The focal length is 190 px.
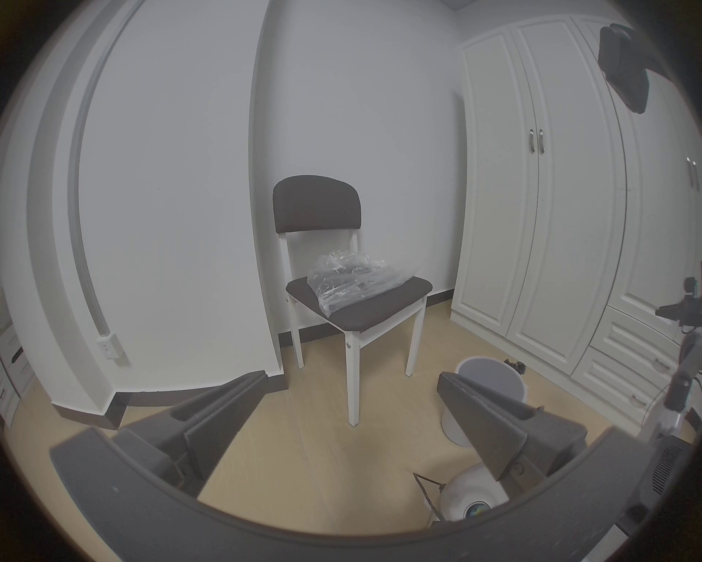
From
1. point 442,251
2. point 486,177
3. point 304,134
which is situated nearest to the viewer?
point 304,134

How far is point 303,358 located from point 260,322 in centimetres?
39.1

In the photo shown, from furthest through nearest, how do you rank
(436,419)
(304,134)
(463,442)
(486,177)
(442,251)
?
(442,251) > (486,177) > (304,134) > (436,419) > (463,442)

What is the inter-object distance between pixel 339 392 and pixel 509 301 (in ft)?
3.004

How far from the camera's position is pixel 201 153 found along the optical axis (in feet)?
1.178

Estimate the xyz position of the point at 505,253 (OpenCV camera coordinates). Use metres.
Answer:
(0.763, -0.140, 0.767)

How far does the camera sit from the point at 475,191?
0.851 meters

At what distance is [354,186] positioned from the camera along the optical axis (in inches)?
33.76

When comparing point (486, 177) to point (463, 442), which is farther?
point (486, 177)

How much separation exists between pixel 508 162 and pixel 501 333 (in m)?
0.871

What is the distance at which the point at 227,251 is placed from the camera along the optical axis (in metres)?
0.476

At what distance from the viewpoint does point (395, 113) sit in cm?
80.4

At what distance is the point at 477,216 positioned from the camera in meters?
0.878

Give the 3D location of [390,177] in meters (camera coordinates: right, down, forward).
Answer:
(0.209, -0.554, 0.918)

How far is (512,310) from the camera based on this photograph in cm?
77.0

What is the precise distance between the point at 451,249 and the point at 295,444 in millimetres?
1440

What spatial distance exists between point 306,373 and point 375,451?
44.6cm

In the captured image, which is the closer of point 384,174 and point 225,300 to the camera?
point 225,300

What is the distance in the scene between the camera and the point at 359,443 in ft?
1.620

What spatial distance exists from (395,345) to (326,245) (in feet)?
2.054

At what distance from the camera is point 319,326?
3.314 ft

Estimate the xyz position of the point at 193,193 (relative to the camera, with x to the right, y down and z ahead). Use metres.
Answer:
(-0.420, -0.237, 0.386)

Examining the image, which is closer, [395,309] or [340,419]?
[395,309]
